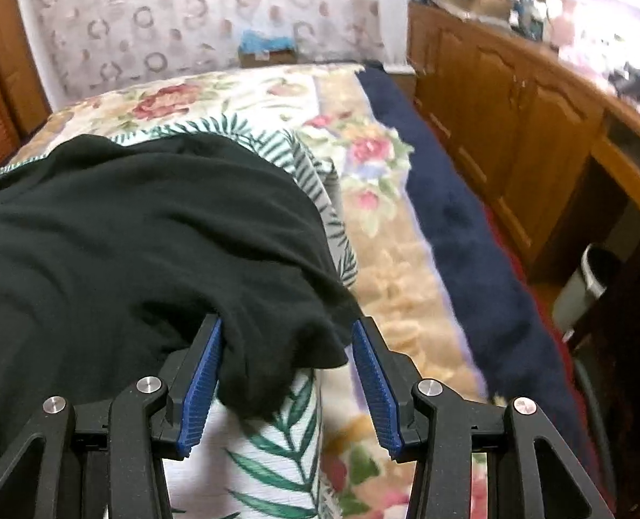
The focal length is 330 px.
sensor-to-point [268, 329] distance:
13.2 centimeters
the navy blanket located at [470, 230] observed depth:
55.6 centimeters
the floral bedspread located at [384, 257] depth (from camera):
51.6 centimeters
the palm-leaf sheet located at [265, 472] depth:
10.7 centimeters
